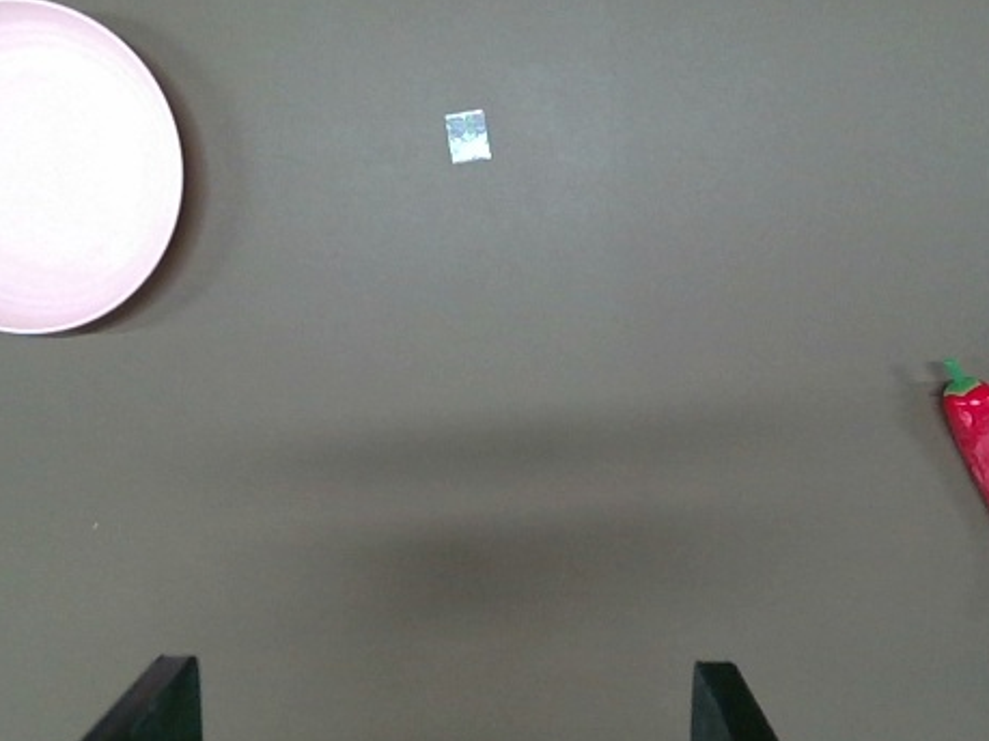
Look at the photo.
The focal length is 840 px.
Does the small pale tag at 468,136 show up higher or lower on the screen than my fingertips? Higher
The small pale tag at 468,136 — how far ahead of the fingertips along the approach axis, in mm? About 367 millimetres
